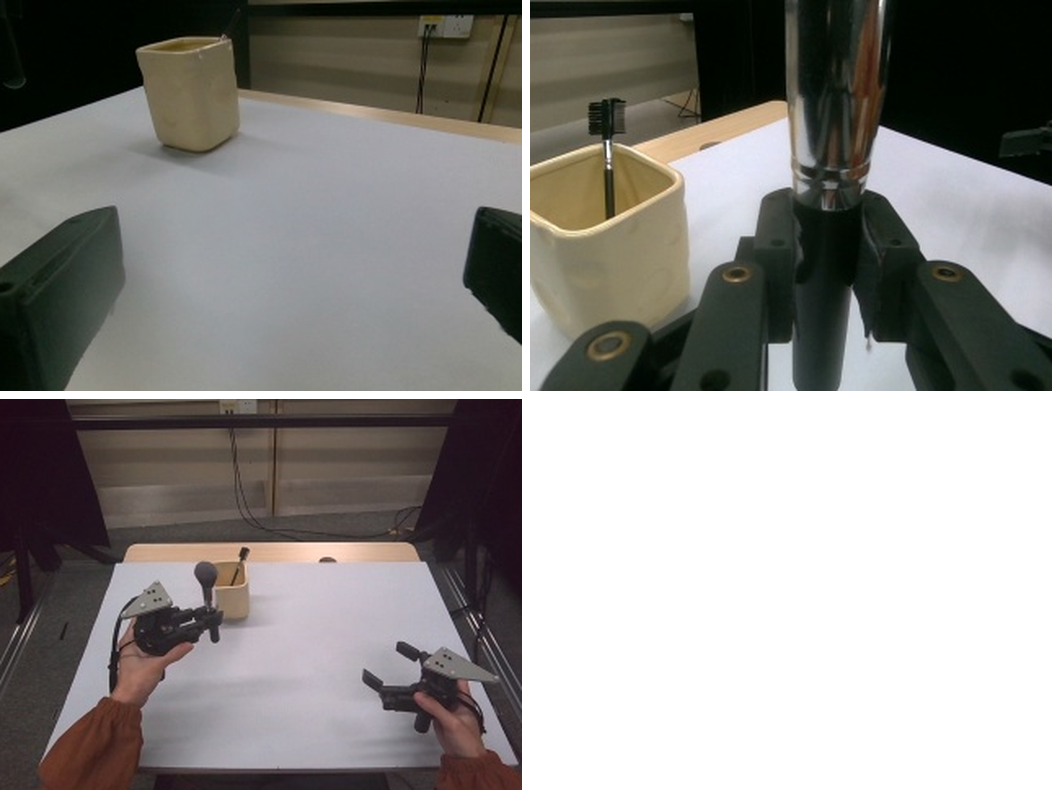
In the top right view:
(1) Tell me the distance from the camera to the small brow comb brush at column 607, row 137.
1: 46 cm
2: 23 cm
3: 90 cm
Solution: 2: 23 cm
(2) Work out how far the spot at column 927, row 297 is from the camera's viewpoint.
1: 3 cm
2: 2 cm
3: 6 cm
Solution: 3: 6 cm
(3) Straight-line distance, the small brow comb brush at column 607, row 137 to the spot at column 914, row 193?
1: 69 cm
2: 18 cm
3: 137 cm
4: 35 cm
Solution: 4: 35 cm
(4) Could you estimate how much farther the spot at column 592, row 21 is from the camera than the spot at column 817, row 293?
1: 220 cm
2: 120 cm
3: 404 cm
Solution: 2: 120 cm
